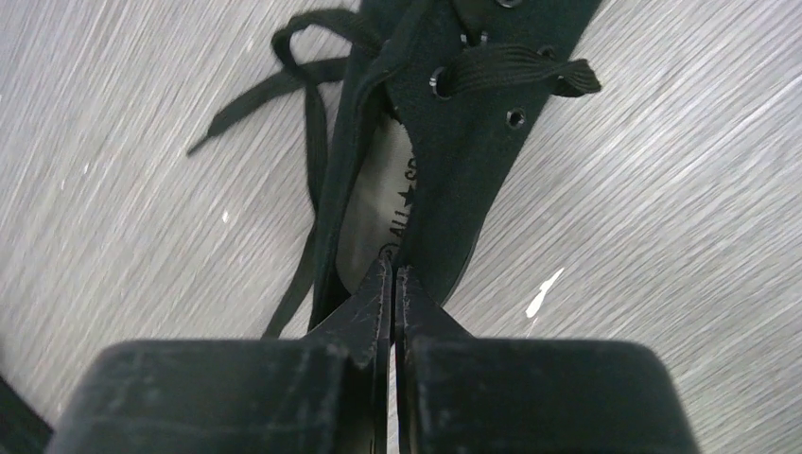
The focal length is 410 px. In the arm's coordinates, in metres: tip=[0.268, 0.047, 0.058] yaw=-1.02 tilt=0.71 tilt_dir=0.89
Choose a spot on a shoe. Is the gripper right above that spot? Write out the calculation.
Shoe: at (452, 71)
Spot straight below the gripper: (424, 242)
Error right in the picture ≈ 0.019 m
Error up in the picture ≈ 0.069 m
Picture right, in the arm's axes = (cos(yaw), sin(yaw)) = (cos(-1.02), sin(-1.02)) = (0.523, -0.852)
Picture up, in the arm's axes = (-sin(yaw), cos(yaw)) = (0.852, 0.523)
Move = error right × picture right + error up × picture up = 0.019 × (0.523, -0.852) + 0.069 × (0.852, 0.523) = (0.069, 0.020) m
New position = tip + move = (0.268, 0.047) + (0.069, 0.020) = (0.337, 0.067) m
Length of the move = √(0.069² + 0.020²) = 0.072 m
Lined up (within 0.02 m)? 0.072 ≥ 0.02, so no
